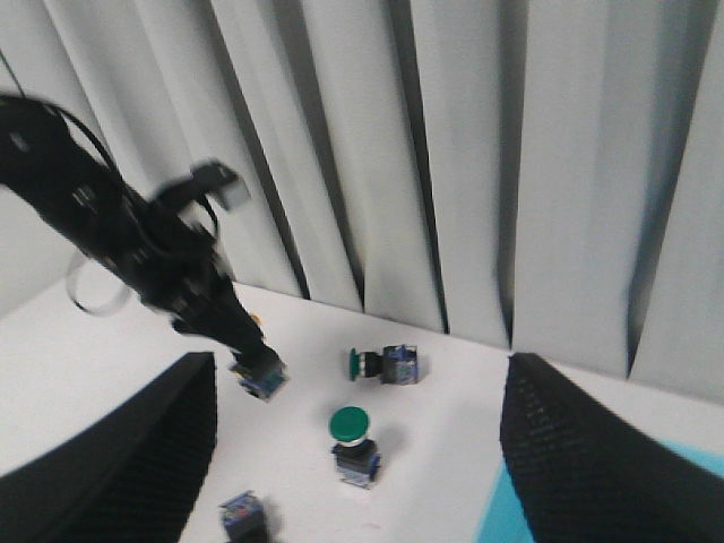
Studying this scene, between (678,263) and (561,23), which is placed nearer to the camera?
(561,23)

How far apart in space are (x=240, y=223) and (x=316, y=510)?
1.271ft

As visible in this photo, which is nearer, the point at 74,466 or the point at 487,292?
the point at 74,466

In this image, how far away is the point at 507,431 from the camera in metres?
0.113

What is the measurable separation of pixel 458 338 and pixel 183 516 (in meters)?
0.607

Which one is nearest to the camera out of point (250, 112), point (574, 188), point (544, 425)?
point (544, 425)

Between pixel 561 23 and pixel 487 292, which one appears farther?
pixel 487 292

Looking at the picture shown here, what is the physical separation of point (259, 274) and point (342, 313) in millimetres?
148

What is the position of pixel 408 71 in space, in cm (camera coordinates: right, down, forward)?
(4.8, -17.6, 52.7)

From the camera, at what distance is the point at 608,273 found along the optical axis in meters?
0.524

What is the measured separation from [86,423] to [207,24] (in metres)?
0.481

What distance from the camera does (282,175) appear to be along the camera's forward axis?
0.648 m

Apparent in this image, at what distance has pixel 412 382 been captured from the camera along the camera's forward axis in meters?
0.635

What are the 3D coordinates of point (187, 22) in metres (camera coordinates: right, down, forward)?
(-0.182, -0.251, 0.596)

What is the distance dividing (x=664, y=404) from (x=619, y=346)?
69mm

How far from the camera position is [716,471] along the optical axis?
416 millimetres

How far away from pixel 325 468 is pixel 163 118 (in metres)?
0.491

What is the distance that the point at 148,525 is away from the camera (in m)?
0.081

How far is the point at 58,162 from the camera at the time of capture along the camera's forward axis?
333 mm

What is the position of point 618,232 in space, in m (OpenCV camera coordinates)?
(0.230, -0.023, 0.497)

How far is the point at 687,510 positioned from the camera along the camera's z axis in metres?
0.062

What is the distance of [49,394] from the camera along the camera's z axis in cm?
71.9

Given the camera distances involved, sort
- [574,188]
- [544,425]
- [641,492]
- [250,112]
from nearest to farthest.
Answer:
[641,492] → [544,425] → [574,188] → [250,112]
